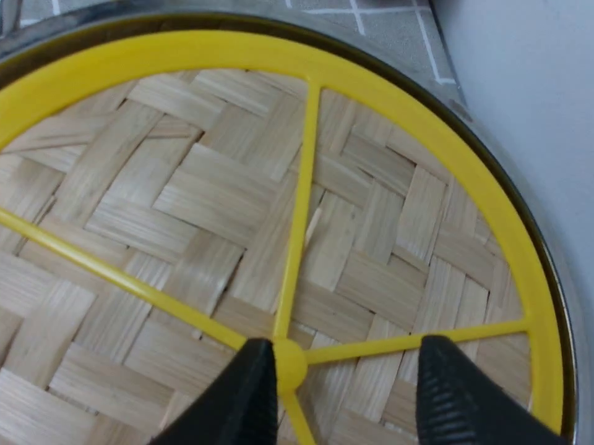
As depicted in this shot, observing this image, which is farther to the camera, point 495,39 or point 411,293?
point 495,39

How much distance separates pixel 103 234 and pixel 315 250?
7.1 cm

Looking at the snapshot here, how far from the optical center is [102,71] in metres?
0.20

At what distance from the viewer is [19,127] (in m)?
0.19

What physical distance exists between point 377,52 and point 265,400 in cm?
16.7

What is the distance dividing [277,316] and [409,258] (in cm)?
5.6

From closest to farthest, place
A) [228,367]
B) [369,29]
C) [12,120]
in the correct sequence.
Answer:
[228,367]
[12,120]
[369,29]

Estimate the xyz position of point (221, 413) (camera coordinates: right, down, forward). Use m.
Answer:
(-0.011, 0.029, 0.085)

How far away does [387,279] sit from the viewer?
0.667 ft

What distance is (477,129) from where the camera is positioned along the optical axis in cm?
23.1

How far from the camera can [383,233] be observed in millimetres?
208

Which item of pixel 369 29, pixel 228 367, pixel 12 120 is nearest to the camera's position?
pixel 228 367

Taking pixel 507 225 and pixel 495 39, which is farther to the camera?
pixel 495 39

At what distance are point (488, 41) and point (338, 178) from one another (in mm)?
174

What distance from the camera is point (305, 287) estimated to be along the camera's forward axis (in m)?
0.20

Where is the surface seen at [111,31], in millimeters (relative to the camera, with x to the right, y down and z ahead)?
(-65, -67, 203)

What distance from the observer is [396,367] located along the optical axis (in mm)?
192

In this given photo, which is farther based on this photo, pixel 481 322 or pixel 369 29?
pixel 369 29

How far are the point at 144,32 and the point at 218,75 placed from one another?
0.099 ft

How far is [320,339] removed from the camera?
0.19 meters

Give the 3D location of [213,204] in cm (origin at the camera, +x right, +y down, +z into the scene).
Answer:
(-2.8, -0.6, 19.3)

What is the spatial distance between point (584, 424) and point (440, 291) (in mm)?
74

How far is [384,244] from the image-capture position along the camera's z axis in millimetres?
207
